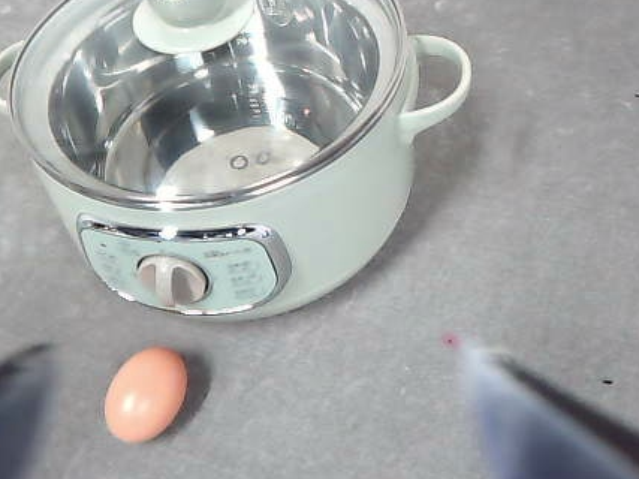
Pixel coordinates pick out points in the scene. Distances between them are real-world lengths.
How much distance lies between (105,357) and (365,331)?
171 mm

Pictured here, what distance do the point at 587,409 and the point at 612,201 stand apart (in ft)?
1.316

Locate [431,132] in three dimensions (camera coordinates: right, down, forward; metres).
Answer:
(0.086, -0.083, 0.527)

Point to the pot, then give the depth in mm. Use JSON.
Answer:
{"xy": [234, 225], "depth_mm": 343}

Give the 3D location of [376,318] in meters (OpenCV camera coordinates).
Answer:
(0.036, 0.051, 0.437)

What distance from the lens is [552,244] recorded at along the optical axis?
45.7cm

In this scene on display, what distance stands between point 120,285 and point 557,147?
0.326m

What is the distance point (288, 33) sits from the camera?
1.542 ft

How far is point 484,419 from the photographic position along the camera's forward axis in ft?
0.418

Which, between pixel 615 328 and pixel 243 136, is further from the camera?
pixel 243 136

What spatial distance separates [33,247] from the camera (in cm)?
49.5

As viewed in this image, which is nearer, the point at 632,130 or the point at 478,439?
the point at 478,439

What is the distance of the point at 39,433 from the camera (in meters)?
0.392

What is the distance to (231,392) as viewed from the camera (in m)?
0.415

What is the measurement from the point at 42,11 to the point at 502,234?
0.512 meters

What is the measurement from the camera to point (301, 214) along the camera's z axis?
0.356 meters

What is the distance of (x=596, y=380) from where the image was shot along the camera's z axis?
1.314ft

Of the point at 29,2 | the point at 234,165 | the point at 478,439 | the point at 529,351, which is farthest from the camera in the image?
the point at 29,2

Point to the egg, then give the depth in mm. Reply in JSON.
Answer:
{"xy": [145, 394], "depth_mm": 382}
